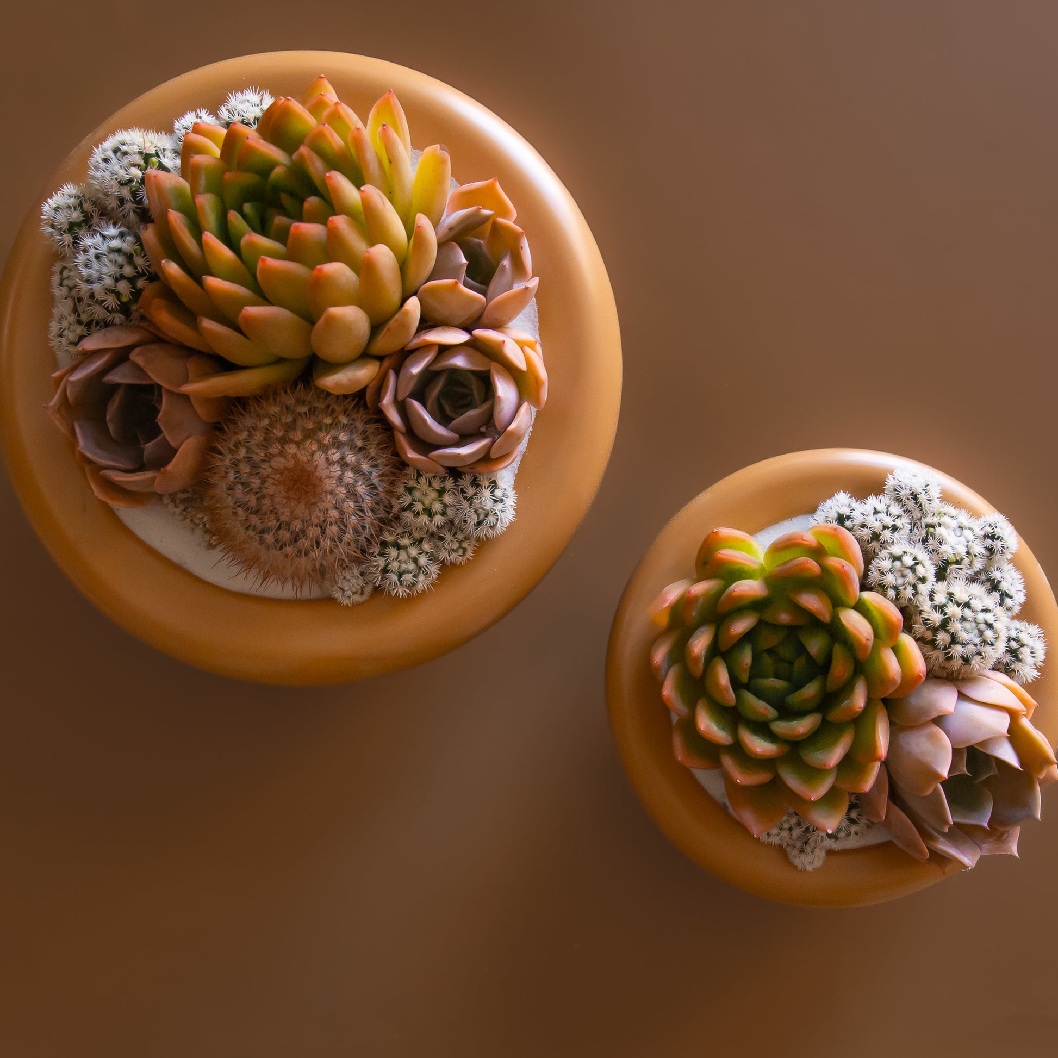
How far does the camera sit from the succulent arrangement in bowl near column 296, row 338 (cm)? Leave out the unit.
35.7

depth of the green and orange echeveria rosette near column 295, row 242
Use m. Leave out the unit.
0.343

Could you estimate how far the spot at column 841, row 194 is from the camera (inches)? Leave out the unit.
20.6

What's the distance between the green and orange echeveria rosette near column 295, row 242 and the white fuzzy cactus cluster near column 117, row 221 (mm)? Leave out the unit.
72

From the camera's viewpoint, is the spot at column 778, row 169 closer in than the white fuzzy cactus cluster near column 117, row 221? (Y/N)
N.

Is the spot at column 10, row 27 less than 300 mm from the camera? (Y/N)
N.

